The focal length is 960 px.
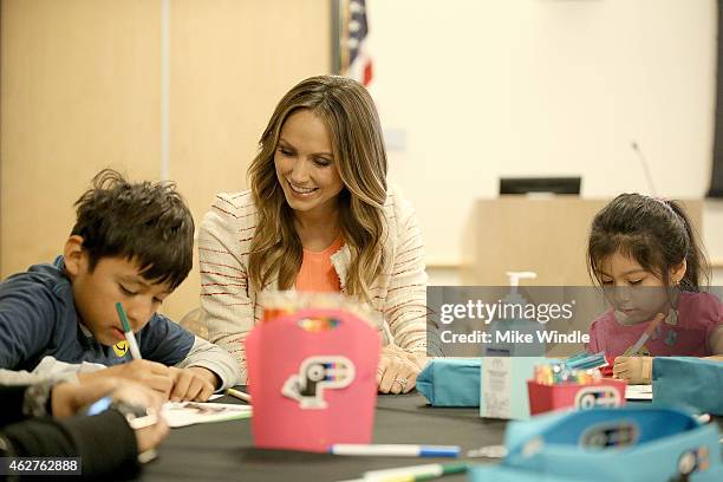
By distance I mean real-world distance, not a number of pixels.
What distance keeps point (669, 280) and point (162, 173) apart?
331cm

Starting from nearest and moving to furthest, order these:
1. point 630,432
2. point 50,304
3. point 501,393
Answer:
point 630,432
point 501,393
point 50,304

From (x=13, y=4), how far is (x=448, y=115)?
219cm

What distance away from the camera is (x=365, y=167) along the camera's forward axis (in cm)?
198

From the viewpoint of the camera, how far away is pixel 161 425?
0.96 meters

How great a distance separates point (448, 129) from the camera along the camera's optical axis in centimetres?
461

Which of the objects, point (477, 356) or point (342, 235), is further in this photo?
point (342, 235)

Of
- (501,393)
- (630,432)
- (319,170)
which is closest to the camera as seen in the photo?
(630,432)

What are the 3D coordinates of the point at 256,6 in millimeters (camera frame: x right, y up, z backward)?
(-503, 1128, -4637)

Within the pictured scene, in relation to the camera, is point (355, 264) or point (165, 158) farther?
point (165, 158)

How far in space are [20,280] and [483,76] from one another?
3478 millimetres

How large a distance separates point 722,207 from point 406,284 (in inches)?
118

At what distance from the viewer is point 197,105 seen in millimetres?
4656

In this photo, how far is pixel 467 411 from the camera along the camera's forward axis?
1.28 m

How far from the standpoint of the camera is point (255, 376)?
3.26 ft

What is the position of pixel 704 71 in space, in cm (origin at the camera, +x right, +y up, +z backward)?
(162, 80, -456)

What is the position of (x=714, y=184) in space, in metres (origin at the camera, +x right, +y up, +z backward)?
(1.66, 0.26, -4.53)

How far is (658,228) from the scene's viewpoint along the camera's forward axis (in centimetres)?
185

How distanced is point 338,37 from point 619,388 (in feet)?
12.1

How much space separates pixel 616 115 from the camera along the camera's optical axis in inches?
181

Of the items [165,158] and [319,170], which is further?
[165,158]

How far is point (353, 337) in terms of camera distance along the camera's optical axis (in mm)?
961

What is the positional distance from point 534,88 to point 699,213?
1.08 metres
